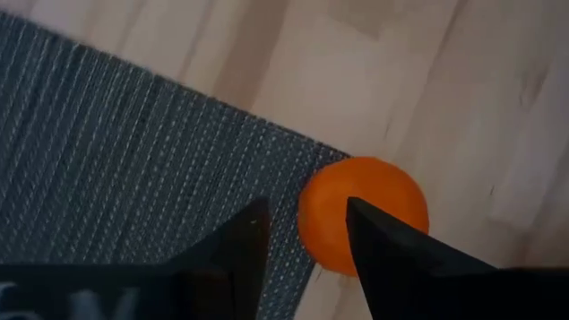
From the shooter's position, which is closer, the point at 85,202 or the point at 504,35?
the point at 85,202

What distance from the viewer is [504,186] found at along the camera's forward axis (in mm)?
230

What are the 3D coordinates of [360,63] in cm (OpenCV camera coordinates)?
(5.4, -6.9, 20.7)

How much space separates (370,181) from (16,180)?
0.214m

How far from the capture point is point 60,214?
7.21 inches

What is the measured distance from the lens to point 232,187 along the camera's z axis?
0.198m

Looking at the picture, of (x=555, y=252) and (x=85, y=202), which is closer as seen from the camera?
(x=85, y=202)

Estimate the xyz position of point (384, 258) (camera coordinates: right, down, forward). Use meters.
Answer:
(0.026, 0.026, 0.075)

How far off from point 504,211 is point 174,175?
0.257 meters

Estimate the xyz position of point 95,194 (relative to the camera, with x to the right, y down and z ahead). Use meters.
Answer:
(-0.122, 0.022, 0.186)

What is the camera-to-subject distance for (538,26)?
22.7 cm

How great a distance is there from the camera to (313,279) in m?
0.210

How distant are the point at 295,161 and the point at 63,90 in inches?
6.06

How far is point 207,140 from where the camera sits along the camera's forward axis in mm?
194

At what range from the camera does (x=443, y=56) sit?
216 mm

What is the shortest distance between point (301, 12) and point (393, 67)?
7.7 cm

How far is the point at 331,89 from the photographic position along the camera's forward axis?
205 mm

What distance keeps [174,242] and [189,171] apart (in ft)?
0.161

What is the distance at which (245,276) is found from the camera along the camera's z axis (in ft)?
0.214

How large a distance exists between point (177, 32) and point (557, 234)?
0.337m

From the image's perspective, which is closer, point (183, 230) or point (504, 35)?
point (183, 230)
